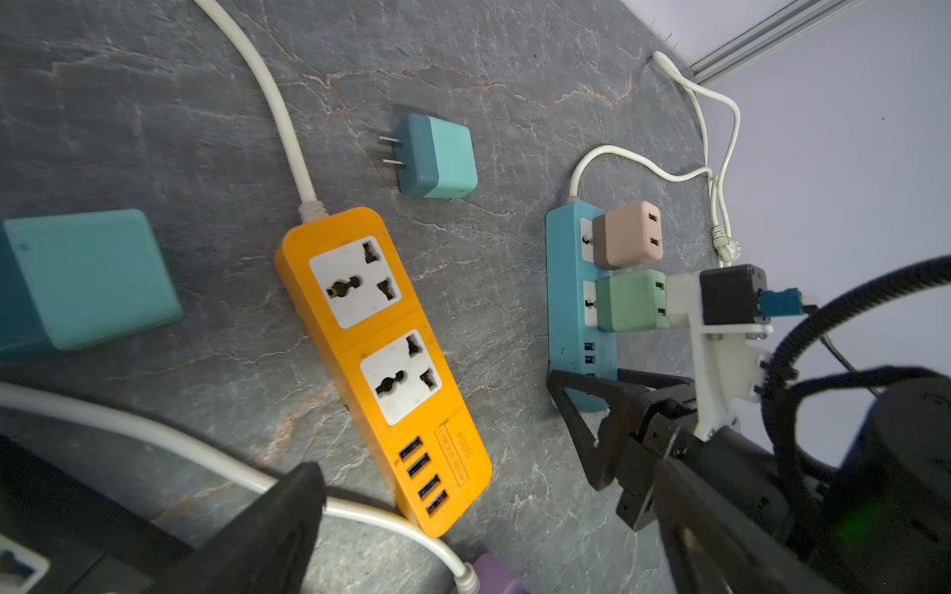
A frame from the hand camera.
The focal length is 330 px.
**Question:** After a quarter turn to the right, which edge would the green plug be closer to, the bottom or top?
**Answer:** bottom

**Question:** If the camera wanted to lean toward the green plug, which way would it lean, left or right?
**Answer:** right

